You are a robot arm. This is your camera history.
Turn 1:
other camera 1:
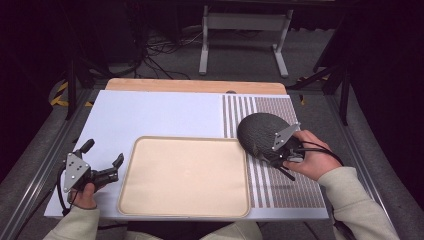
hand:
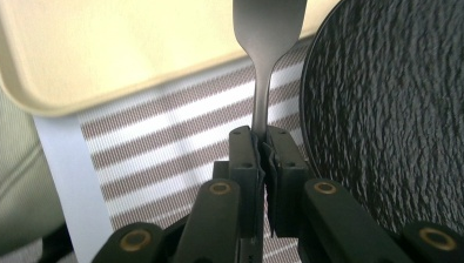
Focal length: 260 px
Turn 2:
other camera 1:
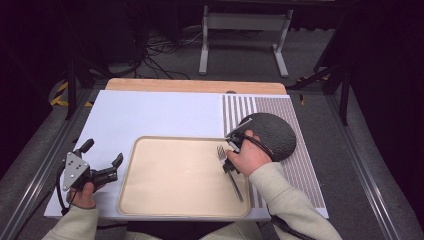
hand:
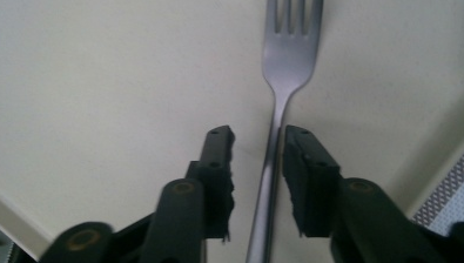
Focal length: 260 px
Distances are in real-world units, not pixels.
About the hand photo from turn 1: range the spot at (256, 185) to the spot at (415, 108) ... 16.7 cm.
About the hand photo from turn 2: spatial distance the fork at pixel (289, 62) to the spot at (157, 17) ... 7.4 cm.
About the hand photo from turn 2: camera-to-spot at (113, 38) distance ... 14.5 cm.
